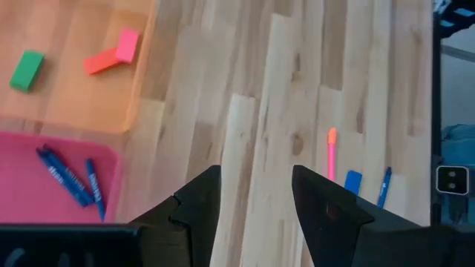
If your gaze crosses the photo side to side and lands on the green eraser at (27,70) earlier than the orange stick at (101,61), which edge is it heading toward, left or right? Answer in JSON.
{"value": "right"}

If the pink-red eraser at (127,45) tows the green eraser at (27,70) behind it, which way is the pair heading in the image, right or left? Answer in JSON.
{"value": "right"}

